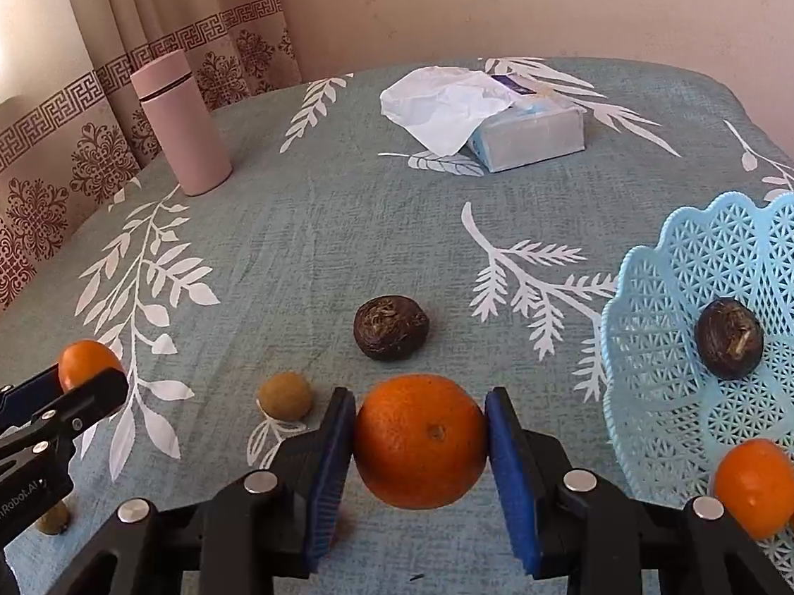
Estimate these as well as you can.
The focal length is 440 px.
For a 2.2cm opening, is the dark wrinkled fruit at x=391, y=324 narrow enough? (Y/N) N.
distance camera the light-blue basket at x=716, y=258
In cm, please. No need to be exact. 19cm.
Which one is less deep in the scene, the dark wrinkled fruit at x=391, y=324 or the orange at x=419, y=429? The orange.
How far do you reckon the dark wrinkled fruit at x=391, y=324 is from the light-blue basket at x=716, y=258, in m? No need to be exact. 0.18m.
